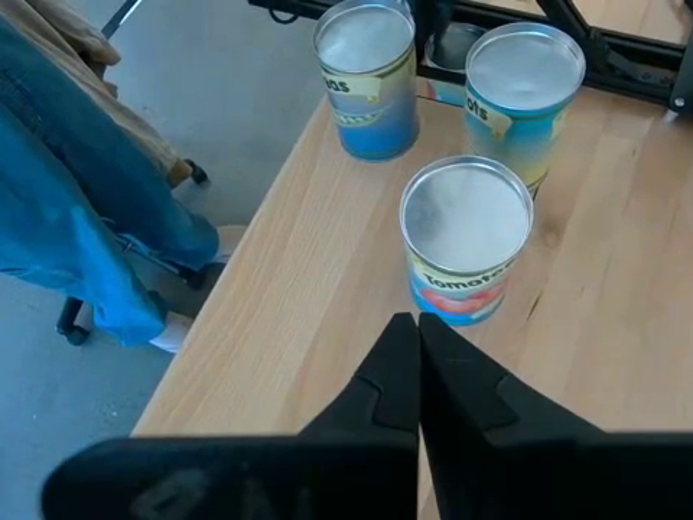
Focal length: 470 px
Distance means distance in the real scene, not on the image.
Point x=225, y=484 lies at a distance from point x=298, y=41 of about 75.6 inches.
Point x=533, y=338 appears at a camera distance of 17.2 inches.
As for point x=181, y=103 and point x=345, y=244, the farther away is point x=181, y=103.
Looking through the camera, point x=225, y=484 is about 1.4 inches away.
Point x=481, y=191 appears at a camera distance of 9.4 inches.
Point x=298, y=41 has a depth from the camera of 68.9 inches.
The distance from the camera to point x=147, y=22 comes out to 76.3 inches.
